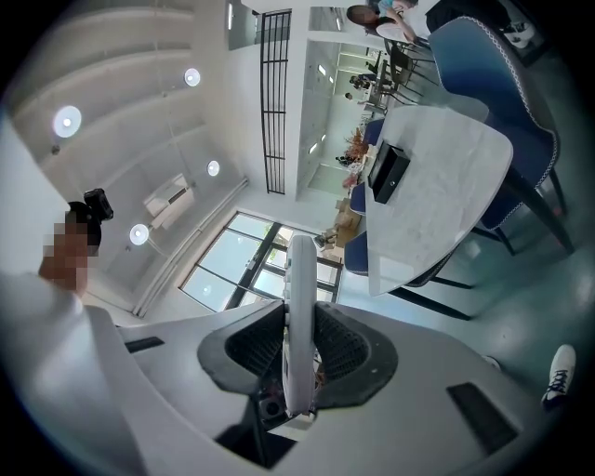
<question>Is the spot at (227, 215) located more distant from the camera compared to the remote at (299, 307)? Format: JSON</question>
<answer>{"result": true}</answer>
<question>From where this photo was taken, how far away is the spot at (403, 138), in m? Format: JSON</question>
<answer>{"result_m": 0.49}</answer>
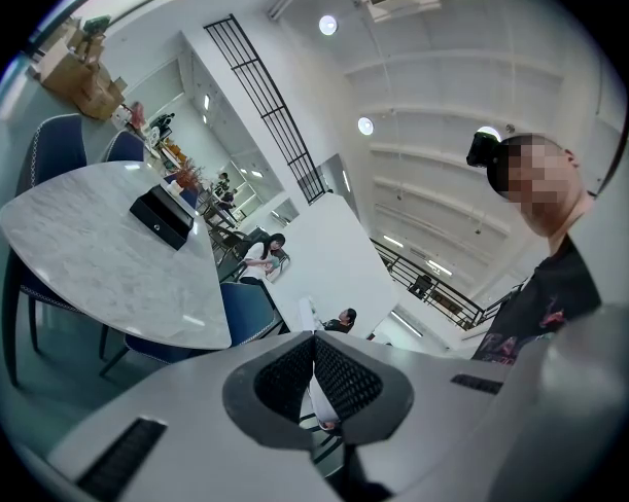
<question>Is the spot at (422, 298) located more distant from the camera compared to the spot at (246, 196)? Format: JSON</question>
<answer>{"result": false}</answer>
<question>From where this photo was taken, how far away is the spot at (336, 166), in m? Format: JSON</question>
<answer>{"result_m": 5.12}</answer>
